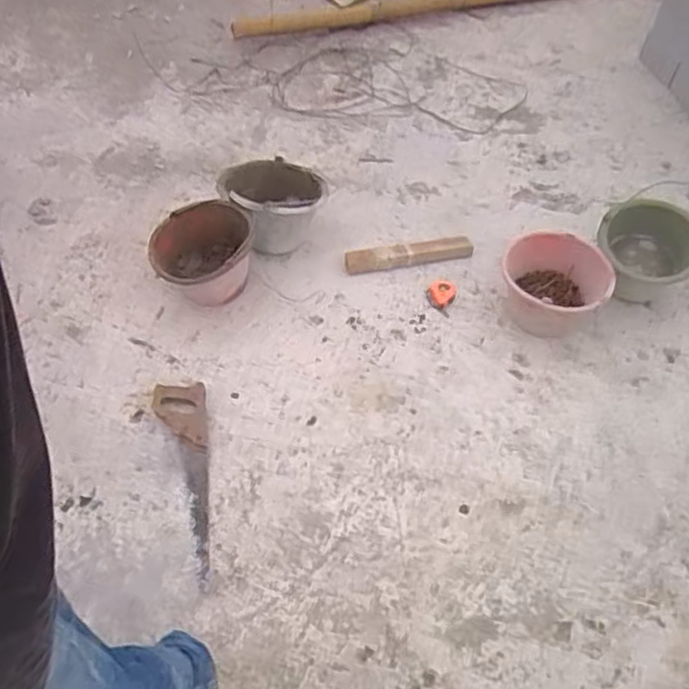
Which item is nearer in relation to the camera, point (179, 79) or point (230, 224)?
point (230, 224)

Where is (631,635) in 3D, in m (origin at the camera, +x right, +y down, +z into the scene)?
(0.514, 0.523, 1.200)

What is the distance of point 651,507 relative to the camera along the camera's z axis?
52.48 inches

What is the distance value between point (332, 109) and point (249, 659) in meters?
1.449

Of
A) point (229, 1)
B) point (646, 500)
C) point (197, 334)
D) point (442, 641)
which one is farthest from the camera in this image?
point (229, 1)

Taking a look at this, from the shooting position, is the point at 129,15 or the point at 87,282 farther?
the point at 129,15

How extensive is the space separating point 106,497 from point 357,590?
52.7 cm

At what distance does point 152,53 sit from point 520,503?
1.677 m

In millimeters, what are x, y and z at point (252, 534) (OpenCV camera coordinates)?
(-178, 370, 1302)

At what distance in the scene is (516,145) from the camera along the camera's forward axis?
1.911 m

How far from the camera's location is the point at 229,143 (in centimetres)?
186.3

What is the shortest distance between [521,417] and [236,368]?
0.635 m

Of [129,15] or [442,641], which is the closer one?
[442,641]

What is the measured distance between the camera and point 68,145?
182.1 centimetres

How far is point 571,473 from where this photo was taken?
1374mm

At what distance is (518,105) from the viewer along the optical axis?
79.66 inches

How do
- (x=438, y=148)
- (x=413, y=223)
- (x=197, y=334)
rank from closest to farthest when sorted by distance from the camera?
(x=197, y=334), (x=413, y=223), (x=438, y=148)

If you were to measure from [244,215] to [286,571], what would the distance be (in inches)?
30.81

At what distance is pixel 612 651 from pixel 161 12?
2.121 metres

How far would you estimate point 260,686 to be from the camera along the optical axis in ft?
3.756

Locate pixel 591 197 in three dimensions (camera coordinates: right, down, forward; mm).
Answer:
(678, -405, 1839)

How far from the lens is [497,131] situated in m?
1.971

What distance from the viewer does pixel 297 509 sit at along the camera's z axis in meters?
1.328
